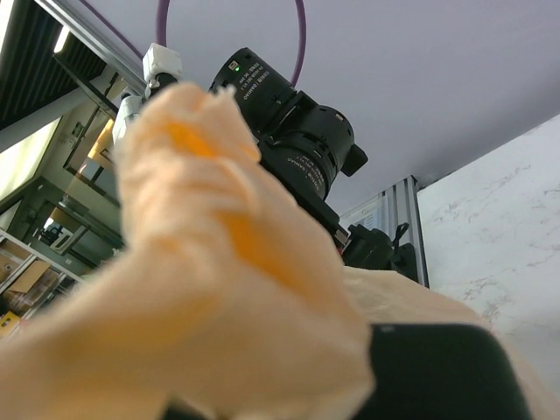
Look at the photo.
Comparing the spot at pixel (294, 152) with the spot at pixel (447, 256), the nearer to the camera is the spot at pixel (294, 152).
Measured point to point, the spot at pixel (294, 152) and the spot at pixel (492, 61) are 56.8 cm apart.
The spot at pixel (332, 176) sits 24.8 cm from the camera.
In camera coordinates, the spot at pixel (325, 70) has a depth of 67.6 cm.
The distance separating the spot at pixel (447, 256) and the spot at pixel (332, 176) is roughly 39.7 cm.
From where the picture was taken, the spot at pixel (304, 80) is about 69.8 cm away.
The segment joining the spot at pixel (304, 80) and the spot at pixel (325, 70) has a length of 4.7 cm.
